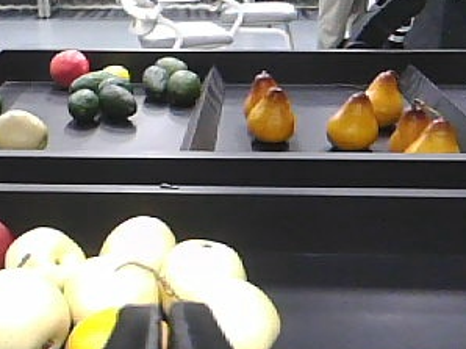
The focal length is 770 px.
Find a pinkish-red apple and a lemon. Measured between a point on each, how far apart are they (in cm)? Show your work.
Pinkish-red apple: pixel (71, 64), depth ≈ 156.1 cm
Lemon: pixel (88, 338), depth ≈ 58.8 cm
Difference in the image plane ≈ 36.0 cm
Depth difference = 156.1 − 58.8 = 97.3 cm
Straight-line distance = √(difference in the image plane² + depth difference²) = √(36.0² + 97.3²) = 103.7 cm
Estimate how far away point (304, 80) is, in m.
1.613
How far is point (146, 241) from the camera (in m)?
0.739
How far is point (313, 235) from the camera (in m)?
0.852
